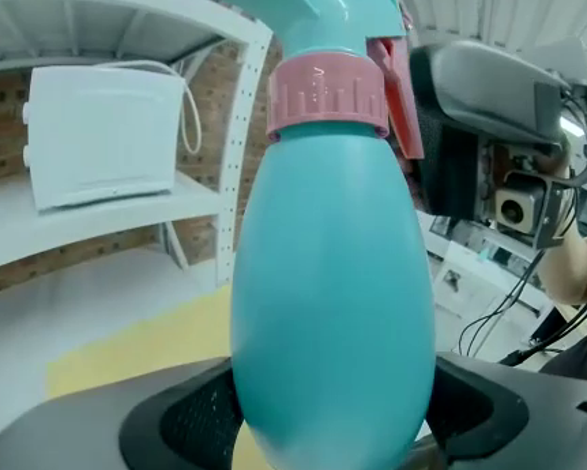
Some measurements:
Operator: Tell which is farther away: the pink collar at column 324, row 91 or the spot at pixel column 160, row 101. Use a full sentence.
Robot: As for the pink collar at column 324, row 91 and the spot at pixel column 160, row 101, the farther away is the spot at pixel column 160, row 101.
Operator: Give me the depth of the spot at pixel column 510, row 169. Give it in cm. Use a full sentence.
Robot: The depth of the spot at pixel column 510, row 169 is 9.5 centimetres.
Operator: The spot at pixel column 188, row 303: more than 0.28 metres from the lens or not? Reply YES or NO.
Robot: YES
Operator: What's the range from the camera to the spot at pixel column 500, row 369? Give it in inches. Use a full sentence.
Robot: The depth of the spot at pixel column 500, row 369 is 1.4 inches.
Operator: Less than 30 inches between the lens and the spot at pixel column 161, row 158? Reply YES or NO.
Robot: YES
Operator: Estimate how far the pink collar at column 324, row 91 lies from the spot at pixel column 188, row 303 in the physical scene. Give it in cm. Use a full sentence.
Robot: Measured point to point, the spot at pixel column 188, row 303 and the pink collar at column 324, row 91 are 65.9 centimetres apart.
